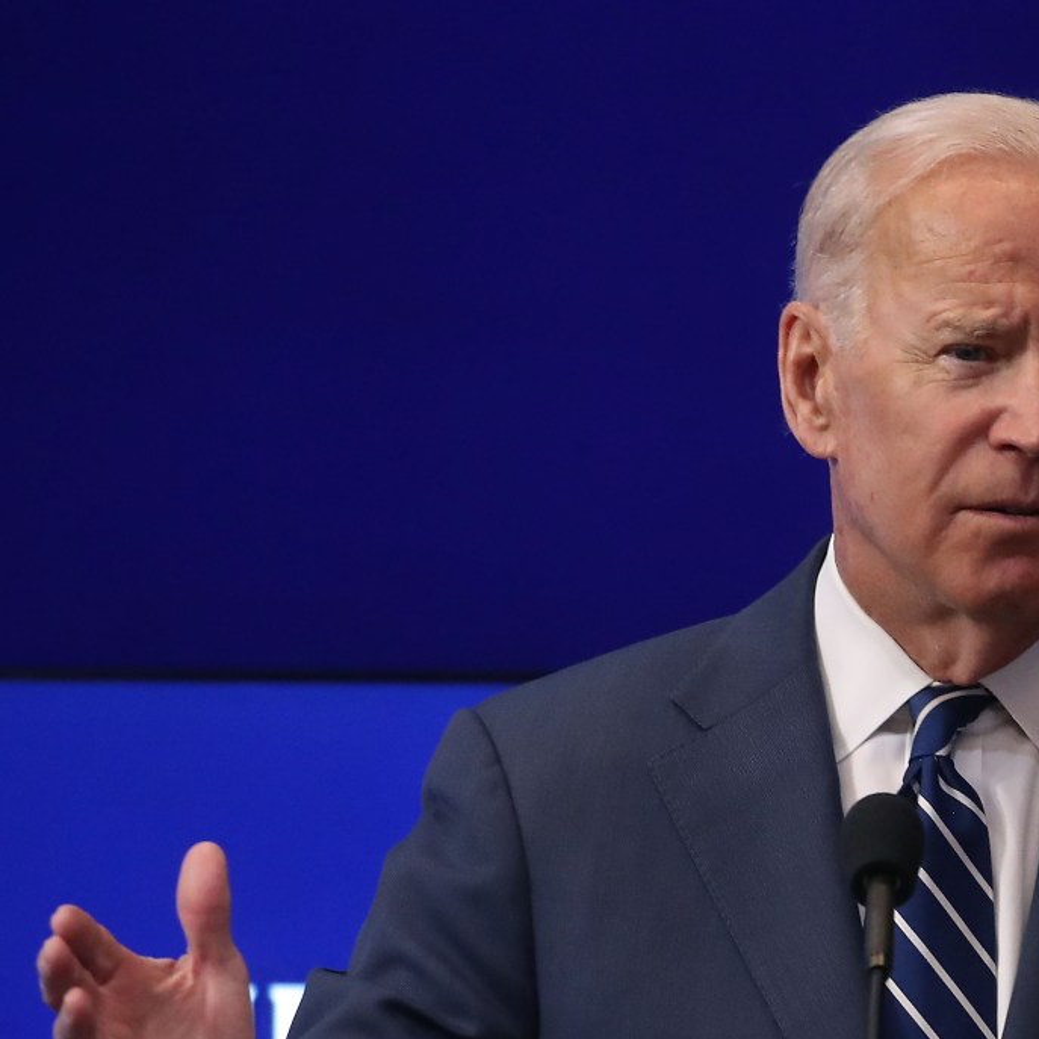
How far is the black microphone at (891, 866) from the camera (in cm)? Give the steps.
Edges: (887, 792), (887, 970)
Physical size parallel to the image plane ≈ 8.0 cm
Size in the image = 970 − 792 = 178 px
Focal length ≈ 18680 px
Distance = focal length × physical size / size in the image = 18680 × 8.0 / 178 = 839.6 cm
